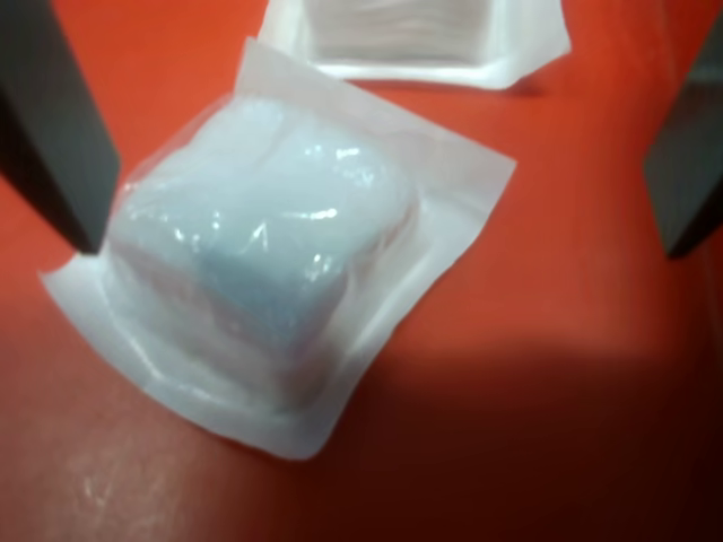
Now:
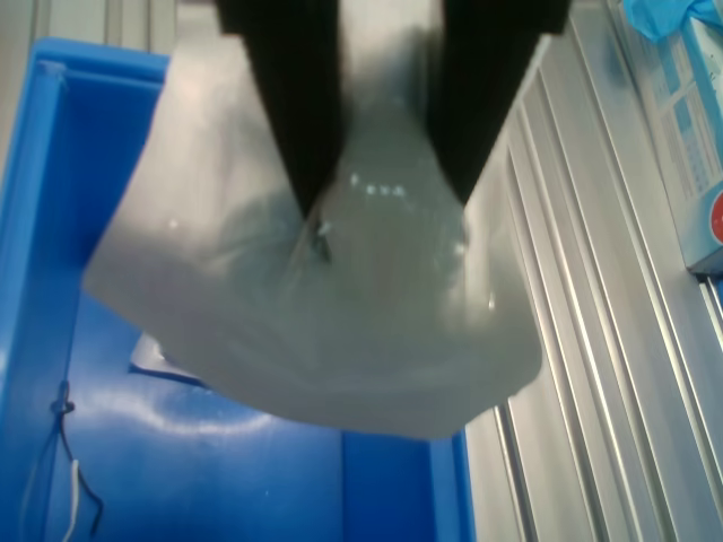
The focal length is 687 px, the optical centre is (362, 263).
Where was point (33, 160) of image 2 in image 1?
out of view
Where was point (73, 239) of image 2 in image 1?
out of view
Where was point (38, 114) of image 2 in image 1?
out of view
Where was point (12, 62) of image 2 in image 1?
out of view
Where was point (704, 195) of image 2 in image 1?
out of view
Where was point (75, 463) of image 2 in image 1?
out of view
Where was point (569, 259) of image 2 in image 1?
out of view
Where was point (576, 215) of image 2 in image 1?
out of view
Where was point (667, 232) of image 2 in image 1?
out of view
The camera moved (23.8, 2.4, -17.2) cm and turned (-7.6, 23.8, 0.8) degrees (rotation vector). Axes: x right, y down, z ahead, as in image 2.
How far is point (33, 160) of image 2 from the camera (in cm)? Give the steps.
In image 1: out of view, so can't triangulate
Depth ≈ 23.1 cm
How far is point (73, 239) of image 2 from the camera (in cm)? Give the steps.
In image 1: out of view, so can't triangulate
Depth ≈ 30.6 cm
